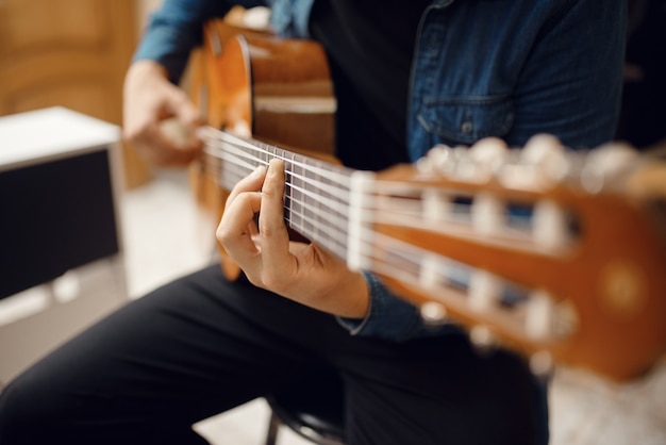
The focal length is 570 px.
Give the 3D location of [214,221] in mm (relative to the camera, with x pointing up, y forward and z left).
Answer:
(1, 1115, 231)

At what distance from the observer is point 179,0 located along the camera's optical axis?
3.84ft

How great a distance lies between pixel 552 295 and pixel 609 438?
1333 millimetres

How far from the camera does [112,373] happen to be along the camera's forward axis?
0.81 metres

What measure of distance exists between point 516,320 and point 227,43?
0.84 m

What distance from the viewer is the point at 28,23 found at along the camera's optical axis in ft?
6.83

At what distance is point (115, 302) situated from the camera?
1.46 metres

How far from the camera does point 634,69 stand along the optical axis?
1.78m

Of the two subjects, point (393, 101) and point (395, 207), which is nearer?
point (395, 207)

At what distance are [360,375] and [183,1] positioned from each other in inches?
33.0

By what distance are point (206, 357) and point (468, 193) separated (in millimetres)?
570

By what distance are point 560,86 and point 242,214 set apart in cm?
45

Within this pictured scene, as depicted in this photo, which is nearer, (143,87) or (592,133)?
(592,133)

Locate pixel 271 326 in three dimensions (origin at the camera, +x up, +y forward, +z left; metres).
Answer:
(-0.15, 0.84, 0.09)

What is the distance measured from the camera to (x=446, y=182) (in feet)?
1.27

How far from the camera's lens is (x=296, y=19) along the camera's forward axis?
100 centimetres

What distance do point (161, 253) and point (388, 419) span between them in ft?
5.22

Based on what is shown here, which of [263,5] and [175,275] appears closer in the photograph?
[263,5]

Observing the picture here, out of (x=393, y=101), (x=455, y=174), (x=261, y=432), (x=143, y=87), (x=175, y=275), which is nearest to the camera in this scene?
(x=455, y=174)

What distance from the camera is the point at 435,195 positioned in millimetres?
403

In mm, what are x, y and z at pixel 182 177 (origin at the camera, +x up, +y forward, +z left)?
(212, 2686, 707)

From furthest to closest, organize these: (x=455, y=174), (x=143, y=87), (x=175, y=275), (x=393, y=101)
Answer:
(x=175, y=275) → (x=143, y=87) → (x=393, y=101) → (x=455, y=174)

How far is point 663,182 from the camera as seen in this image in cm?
29
